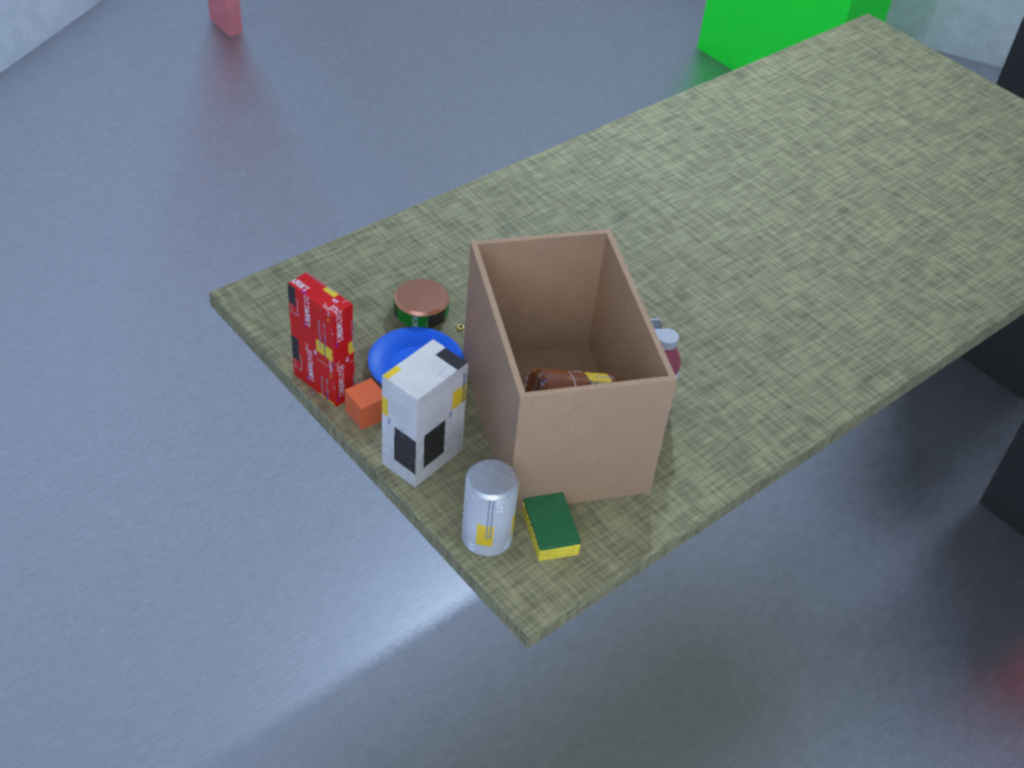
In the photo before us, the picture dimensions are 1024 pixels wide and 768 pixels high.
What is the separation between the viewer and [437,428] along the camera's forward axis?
1.619 meters

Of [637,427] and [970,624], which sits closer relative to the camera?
[637,427]

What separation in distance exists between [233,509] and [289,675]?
454mm

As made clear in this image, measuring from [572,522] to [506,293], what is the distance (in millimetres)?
358

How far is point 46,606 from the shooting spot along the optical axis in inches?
101.08

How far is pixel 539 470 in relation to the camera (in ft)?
5.226

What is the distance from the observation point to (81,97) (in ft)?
12.682

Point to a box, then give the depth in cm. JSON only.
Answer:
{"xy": [423, 412], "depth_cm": 156.6}

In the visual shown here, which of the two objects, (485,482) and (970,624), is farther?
(970,624)

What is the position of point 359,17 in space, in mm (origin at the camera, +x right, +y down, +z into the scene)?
(-536, -1288, 4332)

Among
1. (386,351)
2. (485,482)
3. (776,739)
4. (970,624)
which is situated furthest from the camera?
(970,624)

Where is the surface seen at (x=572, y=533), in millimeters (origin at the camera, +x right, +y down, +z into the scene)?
(78, 193, 1587)

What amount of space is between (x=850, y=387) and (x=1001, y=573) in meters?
1.211

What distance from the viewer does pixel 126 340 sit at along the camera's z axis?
10.269 feet

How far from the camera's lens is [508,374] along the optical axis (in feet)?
5.042

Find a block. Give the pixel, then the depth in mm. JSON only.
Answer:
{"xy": [364, 403], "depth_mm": 1700}

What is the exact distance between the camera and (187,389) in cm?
302.7

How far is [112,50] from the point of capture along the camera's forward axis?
4.067 metres

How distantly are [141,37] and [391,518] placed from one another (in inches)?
87.11
